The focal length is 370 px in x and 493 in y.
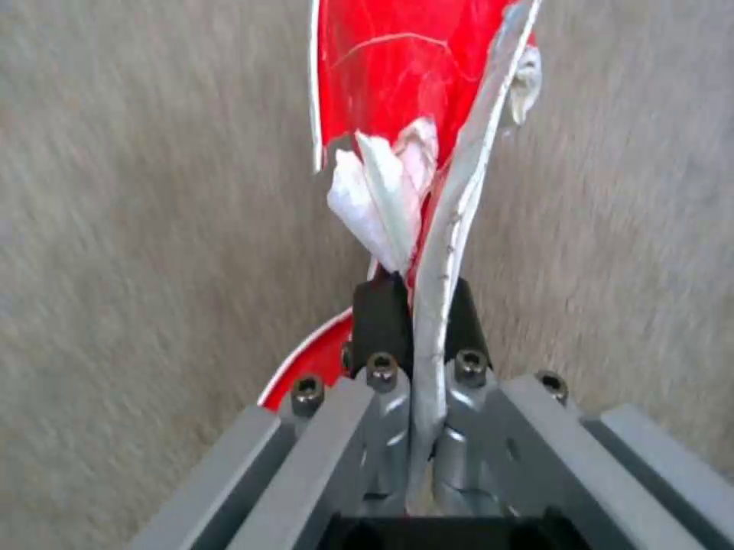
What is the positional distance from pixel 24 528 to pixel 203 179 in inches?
4.49

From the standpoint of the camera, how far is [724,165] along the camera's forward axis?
232mm

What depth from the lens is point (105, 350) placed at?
0.144 meters

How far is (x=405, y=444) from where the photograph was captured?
96mm

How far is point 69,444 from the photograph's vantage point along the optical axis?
5.41 inches

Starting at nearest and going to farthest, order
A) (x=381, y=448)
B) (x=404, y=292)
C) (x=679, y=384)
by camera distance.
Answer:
(x=381, y=448) < (x=404, y=292) < (x=679, y=384)

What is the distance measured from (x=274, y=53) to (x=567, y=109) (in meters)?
0.162

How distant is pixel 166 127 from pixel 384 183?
10.3 centimetres

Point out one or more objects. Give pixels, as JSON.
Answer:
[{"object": "red snack packet", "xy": [397, 76]}]

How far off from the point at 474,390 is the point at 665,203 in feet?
0.661

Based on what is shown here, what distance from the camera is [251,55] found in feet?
0.567

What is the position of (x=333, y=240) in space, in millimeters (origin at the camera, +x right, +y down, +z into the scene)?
(-15, -13, 170)

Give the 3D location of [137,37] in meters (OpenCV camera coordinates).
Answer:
(-0.101, -0.080, 0.162)

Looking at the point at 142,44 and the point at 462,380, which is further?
the point at 142,44

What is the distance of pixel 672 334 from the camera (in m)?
0.206

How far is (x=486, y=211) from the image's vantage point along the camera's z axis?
190 millimetres

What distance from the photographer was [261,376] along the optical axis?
15.6 centimetres

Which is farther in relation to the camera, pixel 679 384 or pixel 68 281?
pixel 679 384
